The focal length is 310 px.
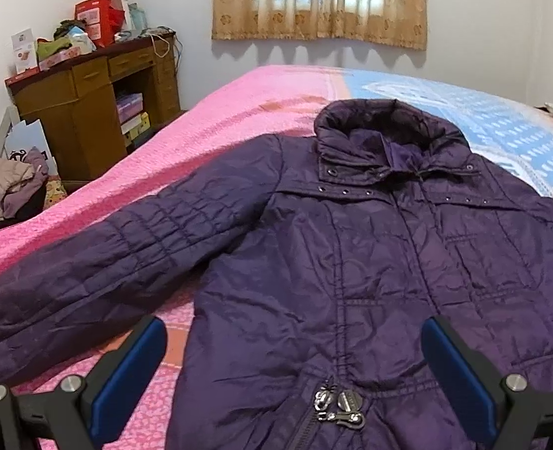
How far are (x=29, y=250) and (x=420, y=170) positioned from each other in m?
0.500

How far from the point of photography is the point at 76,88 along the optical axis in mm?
1080

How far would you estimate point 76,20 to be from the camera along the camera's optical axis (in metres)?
1.281

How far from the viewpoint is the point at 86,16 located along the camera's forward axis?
130.1 centimetres

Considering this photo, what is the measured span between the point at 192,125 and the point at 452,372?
57.2 cm

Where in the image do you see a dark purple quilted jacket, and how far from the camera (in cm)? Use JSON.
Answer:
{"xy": [350, 281], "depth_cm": 22.0}

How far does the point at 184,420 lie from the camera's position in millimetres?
140

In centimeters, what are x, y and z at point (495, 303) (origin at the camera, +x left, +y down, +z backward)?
(-17.5, 6.2, -19.2)

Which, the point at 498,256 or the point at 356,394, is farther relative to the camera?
the point at 498,256

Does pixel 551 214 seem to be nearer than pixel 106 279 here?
No

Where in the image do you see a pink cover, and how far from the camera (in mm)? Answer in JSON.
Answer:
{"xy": [201, 131], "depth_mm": 509}

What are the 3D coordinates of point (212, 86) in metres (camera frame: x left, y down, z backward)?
(0.486, -1.024, -2.064)

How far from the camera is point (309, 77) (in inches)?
37.12

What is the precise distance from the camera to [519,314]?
17.9cm

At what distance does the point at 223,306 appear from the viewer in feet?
0.669

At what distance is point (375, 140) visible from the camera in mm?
390

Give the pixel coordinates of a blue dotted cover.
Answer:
(549,150)

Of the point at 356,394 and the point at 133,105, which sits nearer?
the point at 356,394

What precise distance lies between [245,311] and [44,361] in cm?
15.8

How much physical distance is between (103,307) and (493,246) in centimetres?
35.0

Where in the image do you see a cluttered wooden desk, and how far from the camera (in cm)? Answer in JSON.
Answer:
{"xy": [97, 101], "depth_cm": 124.0}
